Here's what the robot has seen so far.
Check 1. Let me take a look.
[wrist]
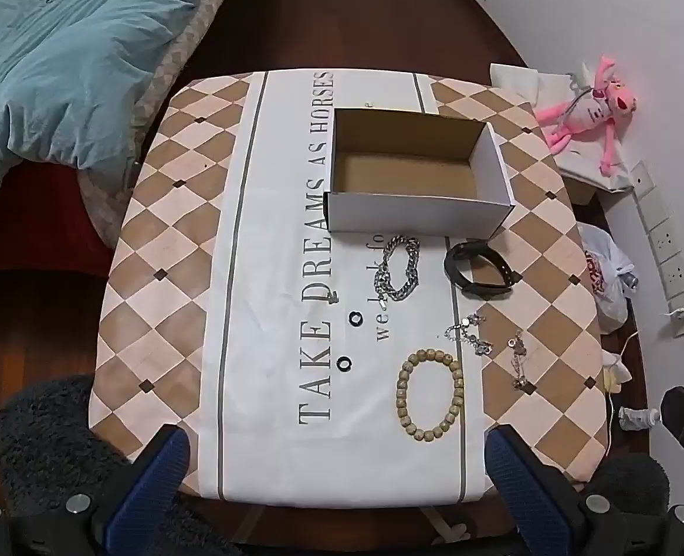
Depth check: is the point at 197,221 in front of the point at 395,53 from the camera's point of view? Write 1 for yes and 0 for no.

1

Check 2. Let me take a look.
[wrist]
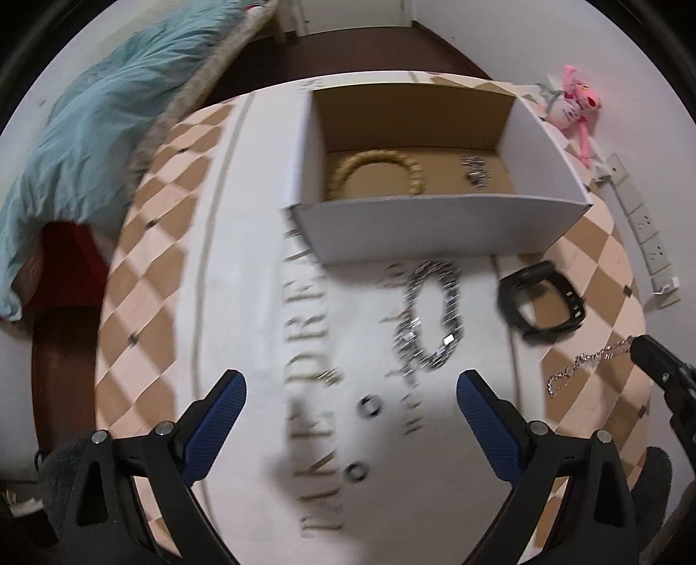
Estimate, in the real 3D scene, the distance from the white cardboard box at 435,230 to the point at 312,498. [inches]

7.1 inches

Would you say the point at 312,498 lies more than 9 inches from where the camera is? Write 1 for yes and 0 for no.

0

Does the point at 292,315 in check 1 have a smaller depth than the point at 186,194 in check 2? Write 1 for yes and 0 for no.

0

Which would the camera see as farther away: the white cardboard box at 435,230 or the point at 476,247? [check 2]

the point at 476,247

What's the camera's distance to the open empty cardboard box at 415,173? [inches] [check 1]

16.0 inches

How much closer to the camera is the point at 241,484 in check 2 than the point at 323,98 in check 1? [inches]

12.7 inches

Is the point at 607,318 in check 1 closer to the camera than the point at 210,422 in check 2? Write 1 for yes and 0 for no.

0

